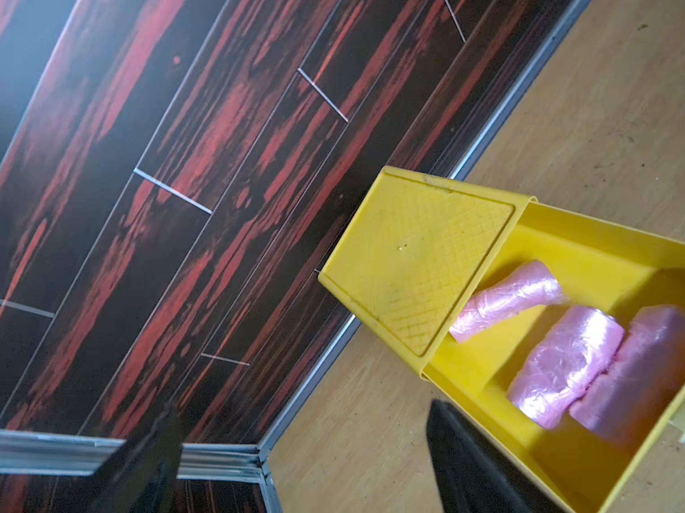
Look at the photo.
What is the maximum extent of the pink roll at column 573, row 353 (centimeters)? Around 9.7 cm.
